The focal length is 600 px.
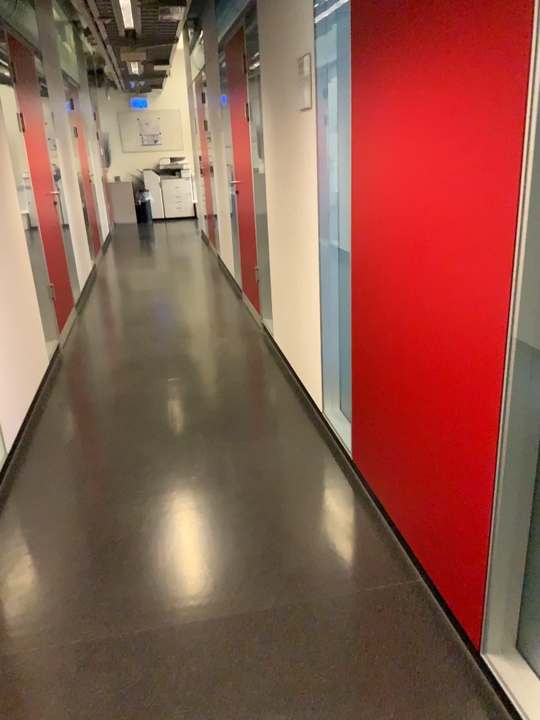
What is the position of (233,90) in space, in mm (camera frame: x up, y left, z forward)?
(1941, 262, 4434)

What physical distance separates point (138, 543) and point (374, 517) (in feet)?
2.93

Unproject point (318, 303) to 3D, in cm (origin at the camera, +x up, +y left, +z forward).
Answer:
(23, -23, 280)

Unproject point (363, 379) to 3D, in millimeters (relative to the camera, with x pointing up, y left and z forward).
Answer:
(-106, -361, 2297)

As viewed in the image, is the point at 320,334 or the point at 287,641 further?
the point at 320,334

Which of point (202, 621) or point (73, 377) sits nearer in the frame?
point (202, 621)

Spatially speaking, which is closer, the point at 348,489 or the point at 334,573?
the point at 334,573

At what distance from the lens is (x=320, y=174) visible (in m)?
2.59

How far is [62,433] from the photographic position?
10.2 ft

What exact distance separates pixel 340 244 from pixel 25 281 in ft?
6.05

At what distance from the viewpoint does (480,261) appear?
1.35 meters

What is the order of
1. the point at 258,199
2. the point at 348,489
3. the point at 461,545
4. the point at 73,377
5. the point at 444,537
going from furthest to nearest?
the point at 258,199 > the point at 73,377 > the point at 348,489 > the point at 444,537 > the point at 461,545

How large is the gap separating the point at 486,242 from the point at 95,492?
1.93 metres

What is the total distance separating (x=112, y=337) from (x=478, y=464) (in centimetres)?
362

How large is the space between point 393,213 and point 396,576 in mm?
1177

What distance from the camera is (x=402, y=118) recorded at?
1.67 metres

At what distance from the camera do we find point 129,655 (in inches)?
68.1

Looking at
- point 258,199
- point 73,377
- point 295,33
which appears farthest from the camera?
point 258,199

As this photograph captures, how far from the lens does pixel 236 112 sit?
4484mm

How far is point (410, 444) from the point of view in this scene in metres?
1.90

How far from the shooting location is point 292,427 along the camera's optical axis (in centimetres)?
304

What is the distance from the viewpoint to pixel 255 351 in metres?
4.20

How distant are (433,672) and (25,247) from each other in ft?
9.77
